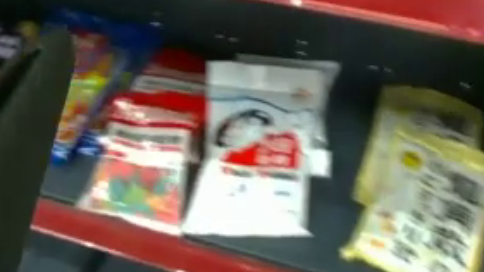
### How much length does the white packet seen at 264,97 have? Report lengths in centimetres.
21.2

### Judging by the image, how wide do you think the white packet seen at 264,97 is? Report lengths in centimetres.
12.1

### Quick one: depth of the yellow packet seen at 424,226? Report lengths in centimetres.
61.3

